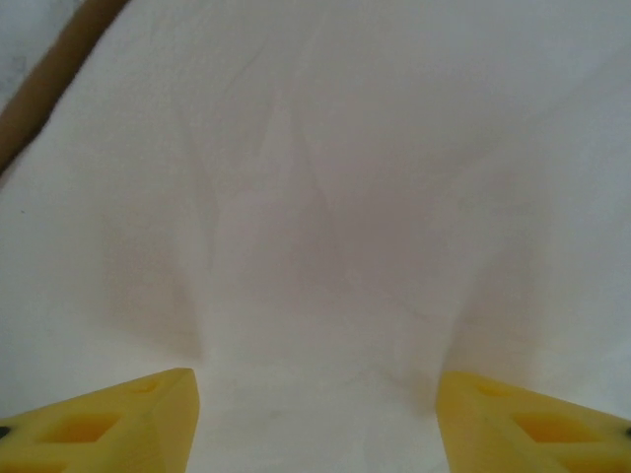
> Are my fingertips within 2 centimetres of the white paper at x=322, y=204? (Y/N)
N.
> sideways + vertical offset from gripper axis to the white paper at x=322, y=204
Right 0.1 centimetres, up 4.5 centimetres.
